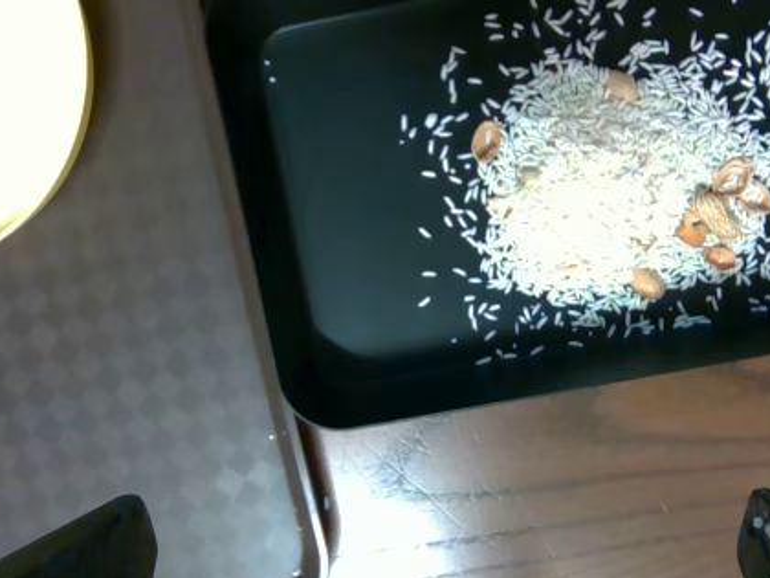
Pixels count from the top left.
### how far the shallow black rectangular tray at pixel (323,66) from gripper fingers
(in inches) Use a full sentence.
The gap between the jaw tips and the shallow black rectangular tray at pixel (323,66) is about 9.2 inches.

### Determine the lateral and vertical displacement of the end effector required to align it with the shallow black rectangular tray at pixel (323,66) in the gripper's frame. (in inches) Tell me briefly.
Go 2.0 inches left and 2.6 inches up.

